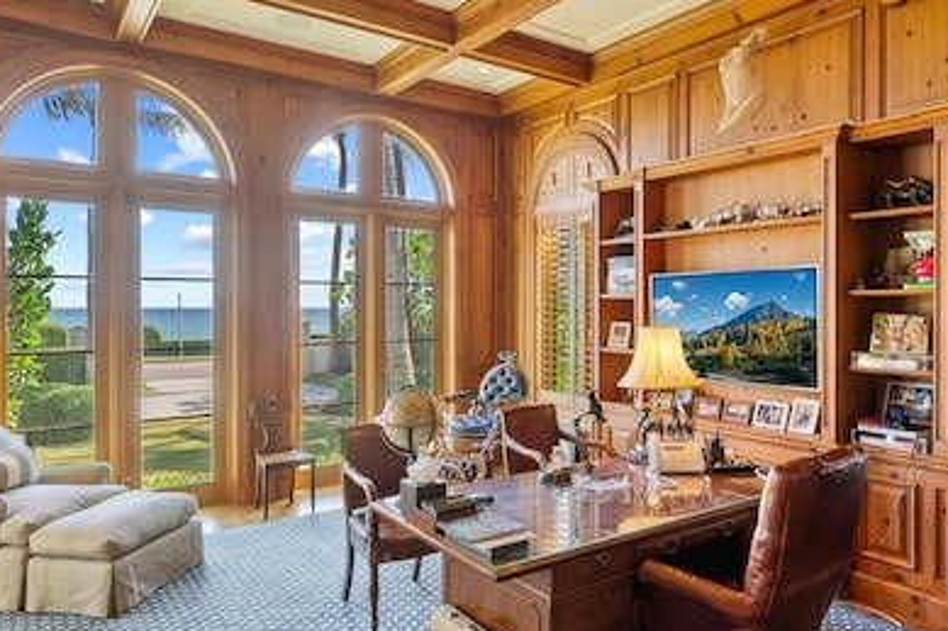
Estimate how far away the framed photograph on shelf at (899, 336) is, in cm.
366.2
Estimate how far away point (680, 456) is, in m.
3.223
